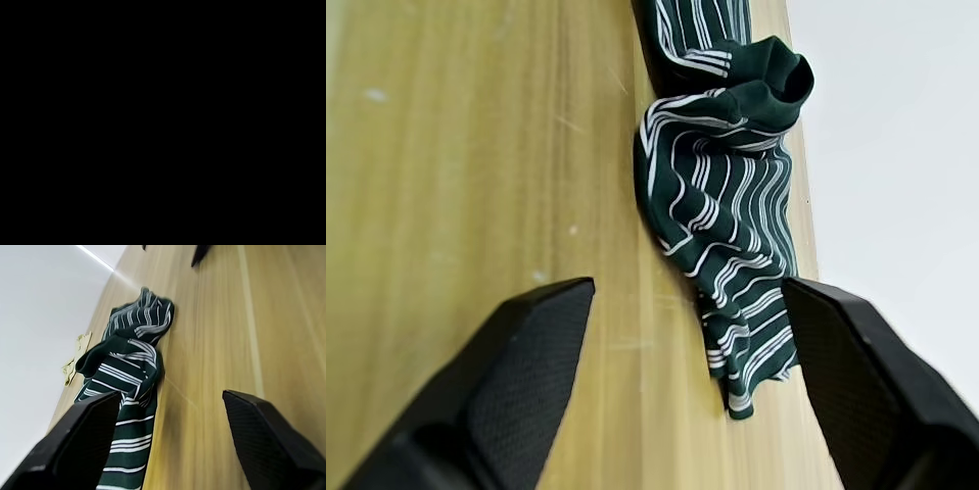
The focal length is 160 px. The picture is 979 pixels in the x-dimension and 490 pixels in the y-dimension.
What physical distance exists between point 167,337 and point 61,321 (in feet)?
2.304

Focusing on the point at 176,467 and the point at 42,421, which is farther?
the point at 42,421

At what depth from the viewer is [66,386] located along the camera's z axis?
0.665m

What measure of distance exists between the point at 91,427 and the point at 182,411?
107 millimetres

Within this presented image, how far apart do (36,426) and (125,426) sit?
2.103 ft

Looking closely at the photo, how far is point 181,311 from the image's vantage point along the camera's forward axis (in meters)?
0.237

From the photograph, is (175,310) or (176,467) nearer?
(176,467)

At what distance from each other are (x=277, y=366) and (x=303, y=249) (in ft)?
0.340

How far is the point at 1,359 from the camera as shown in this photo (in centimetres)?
59.5

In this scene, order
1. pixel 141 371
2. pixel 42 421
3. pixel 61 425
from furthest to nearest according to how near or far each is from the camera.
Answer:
pixel 42 421, pixel 141 371, pixel 61 425

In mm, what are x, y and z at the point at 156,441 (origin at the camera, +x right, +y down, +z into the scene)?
(-7, 78, 170)

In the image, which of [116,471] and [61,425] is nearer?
[61,425]

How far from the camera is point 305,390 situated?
0.317 feet

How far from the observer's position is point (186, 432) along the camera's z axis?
0.147 meters

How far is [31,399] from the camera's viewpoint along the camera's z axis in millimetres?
625

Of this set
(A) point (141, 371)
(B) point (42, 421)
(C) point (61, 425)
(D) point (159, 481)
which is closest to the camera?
(C) point (61, 425)

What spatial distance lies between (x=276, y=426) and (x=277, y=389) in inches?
2.52

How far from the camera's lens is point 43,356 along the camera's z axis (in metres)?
0.681

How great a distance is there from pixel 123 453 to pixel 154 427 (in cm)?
4.0

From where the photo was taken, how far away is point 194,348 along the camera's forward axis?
0.606 feet

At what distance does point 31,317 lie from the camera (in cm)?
68.6

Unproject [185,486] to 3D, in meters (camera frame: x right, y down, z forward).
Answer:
(0.018, 0.094, 0.126)

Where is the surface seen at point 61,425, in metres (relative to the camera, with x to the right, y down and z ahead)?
(-0.037, 0.021, 0.060)
